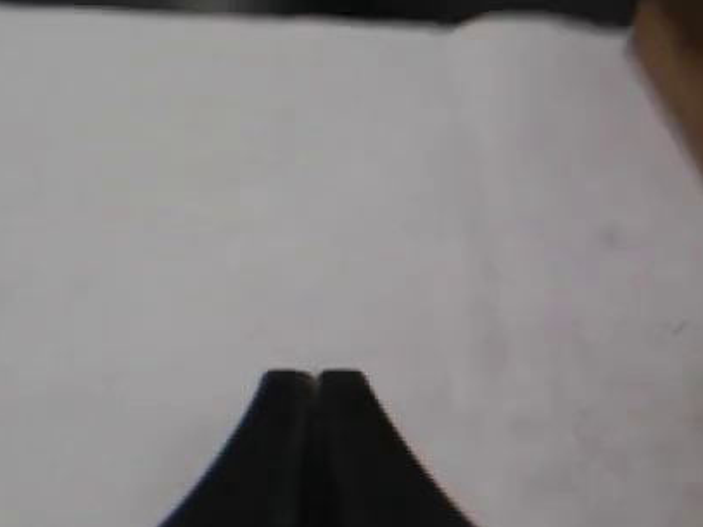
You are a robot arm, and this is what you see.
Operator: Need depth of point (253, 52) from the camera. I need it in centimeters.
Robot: It's roughly 43.1 cm from the lens.
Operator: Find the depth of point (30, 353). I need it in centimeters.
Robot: 27.5 cm or so.
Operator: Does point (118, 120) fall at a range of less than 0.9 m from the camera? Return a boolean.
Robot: True
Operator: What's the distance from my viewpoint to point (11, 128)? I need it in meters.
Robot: Maybe 0.369 m.
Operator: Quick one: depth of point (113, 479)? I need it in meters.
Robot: Point (113, 479) sits about 0.243 m away.
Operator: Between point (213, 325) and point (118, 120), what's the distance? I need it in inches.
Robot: Around 5.4 in.
